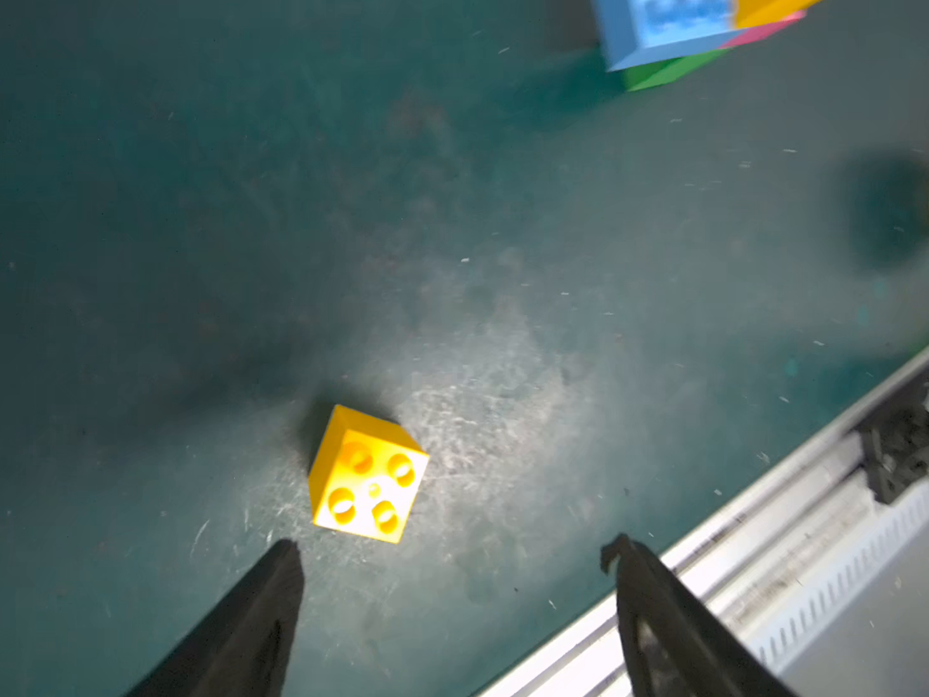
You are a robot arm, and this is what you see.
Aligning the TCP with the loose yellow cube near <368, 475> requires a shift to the left.
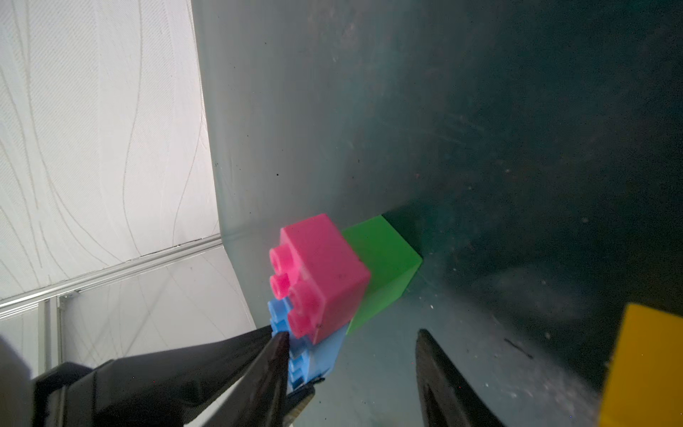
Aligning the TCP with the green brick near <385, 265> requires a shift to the right.
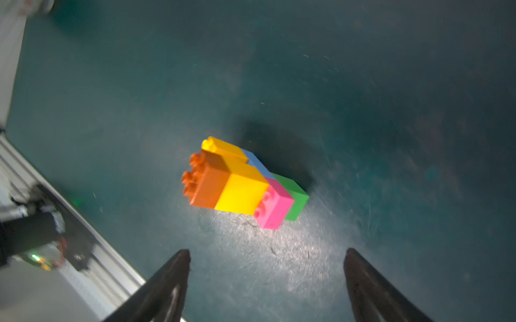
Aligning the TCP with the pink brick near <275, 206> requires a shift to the right.
